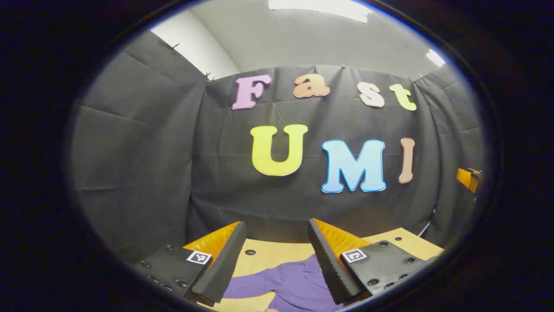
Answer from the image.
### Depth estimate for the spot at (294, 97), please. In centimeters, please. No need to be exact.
The depth is 99 centimeters.

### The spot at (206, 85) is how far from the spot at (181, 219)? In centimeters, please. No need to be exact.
Roughly 159 centimeters.

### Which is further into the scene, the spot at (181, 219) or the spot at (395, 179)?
That would be the spot at (181, 219).

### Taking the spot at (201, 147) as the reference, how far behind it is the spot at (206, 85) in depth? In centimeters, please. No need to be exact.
21 centimeters more distance.

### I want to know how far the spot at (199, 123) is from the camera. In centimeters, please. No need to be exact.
It's roughly 114 centimeters from the lens.

